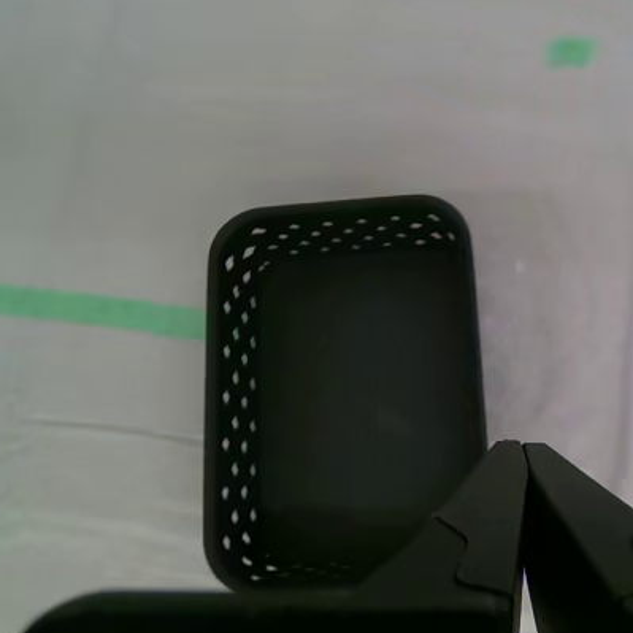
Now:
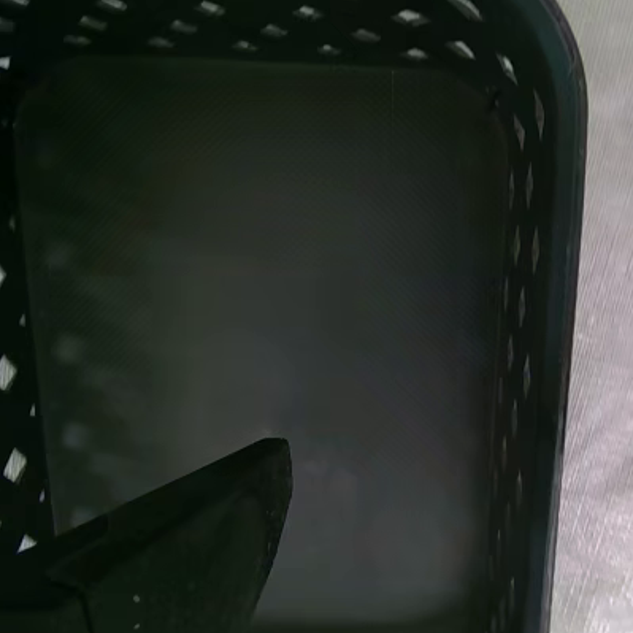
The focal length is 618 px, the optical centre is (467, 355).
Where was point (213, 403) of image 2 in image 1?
[337, 397]
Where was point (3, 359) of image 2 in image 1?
[250, 378]
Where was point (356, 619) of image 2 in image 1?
[408, 507]
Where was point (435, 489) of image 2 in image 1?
[443, 429]
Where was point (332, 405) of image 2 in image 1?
[392, 392]
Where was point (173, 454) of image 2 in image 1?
[318, 424]
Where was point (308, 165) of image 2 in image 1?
[379, 290]
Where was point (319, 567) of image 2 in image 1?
[388, 478]
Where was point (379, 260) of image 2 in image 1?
[411, 325]
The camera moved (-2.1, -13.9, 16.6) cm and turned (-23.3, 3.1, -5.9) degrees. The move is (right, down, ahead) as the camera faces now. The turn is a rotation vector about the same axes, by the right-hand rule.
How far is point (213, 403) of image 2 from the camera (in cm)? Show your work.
Match in image 1: (337, 397)
Lens distortion: small
Without the rotation = (337, 397) rotated by (23.3, -3.1, 5.9) degrees = (302, 119)
Disparity in y = 119 - 403 = -284 px
Pixels from centre = 119 - 355 = -236 px
Depth = (focal length * move down - pixels from centre * move ahead) / disparity = (618 * (-13.9) - (-236) * 16.6) / (-284) = (-8590.2 - (-3917.6)) / (-284) = -4672.6 / (-284) = 16.5 cm
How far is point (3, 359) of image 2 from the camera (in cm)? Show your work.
Match in image 1: (250, 378)
Lens distortion: too large to triangulate
Depth ~ 15.1 cm
